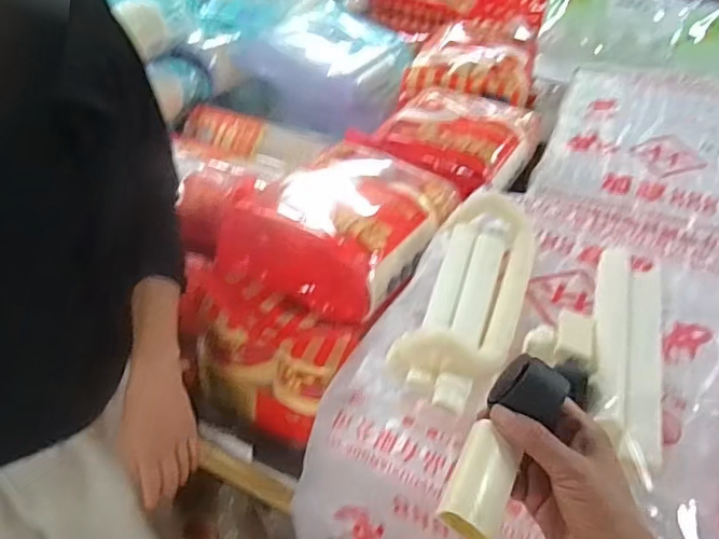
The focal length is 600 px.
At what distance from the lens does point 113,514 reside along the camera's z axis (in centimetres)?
80.5

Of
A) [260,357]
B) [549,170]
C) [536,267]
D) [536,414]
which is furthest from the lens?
[549,170]

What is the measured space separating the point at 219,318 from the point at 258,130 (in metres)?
0.60

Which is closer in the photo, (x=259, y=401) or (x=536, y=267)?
(x=536, y=267)

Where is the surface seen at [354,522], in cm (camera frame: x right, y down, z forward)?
(-0.6, 27.3, 65.3)

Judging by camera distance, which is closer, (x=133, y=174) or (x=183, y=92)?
(x=133, y=174)

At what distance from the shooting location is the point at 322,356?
0.74 m

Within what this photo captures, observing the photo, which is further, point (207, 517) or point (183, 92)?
point (183, 92)

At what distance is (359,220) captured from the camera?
77.9cm

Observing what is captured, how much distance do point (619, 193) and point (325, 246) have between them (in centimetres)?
43.6

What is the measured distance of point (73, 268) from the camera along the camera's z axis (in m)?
0.64

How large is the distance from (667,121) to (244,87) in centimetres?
88.2

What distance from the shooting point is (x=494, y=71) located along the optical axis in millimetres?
1162

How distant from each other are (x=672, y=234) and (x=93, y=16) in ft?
2.40

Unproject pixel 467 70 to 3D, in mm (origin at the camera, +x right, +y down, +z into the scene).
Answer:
(212, -391, 1189)

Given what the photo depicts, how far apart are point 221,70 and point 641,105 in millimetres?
863

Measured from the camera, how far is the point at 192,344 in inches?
35.16

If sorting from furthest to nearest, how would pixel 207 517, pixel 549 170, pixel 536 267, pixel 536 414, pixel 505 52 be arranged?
pixel 505 52 → pixel 207 517 → pixel 549 170 → pixel 536 267 → pixel 536 414

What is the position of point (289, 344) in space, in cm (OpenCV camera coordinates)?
(-8.9, 9.5, 76.5)

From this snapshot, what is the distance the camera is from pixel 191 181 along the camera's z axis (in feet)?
2.91

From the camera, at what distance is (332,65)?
1.21 m

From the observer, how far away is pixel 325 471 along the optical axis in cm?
62.8

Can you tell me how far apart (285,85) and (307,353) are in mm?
810
